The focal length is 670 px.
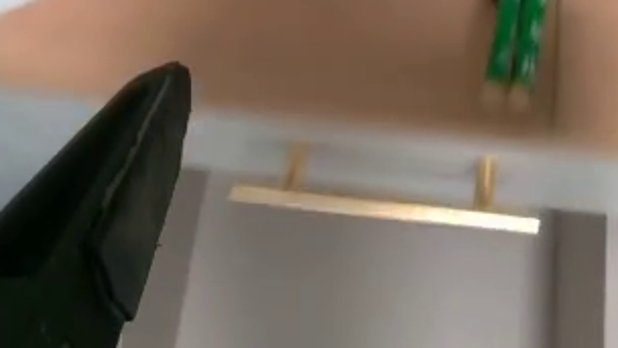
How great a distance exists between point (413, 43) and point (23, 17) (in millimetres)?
124

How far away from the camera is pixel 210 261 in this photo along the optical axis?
58.1 centimetres

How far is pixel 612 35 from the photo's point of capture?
8.04 inches

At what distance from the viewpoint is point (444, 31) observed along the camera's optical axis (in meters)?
0.208

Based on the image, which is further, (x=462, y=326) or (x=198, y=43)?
(x=462, y=326)

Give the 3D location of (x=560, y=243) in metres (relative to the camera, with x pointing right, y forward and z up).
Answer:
(0.214, 0.555, -0.060)

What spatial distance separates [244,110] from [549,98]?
9.5 cm

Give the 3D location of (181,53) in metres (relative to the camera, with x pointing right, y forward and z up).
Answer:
(-0.039, 0.210, 0.038)

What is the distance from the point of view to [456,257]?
1.862 feet

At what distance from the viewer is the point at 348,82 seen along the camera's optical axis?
206mm

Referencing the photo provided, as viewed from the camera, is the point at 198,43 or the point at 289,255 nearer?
the point at 198,43

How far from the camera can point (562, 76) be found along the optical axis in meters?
0.202

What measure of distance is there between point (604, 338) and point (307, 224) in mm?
254

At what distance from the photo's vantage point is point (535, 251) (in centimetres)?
56.2

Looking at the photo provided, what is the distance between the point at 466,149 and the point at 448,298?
382mm

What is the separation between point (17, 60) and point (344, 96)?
10.3 cm

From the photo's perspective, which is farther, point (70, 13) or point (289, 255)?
point (289, 255)

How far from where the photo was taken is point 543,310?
0.553 metres

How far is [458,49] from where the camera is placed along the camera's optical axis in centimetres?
20.6

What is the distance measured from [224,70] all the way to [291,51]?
0.021 meters

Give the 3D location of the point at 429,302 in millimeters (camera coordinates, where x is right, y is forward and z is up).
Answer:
(102, 563, -107)
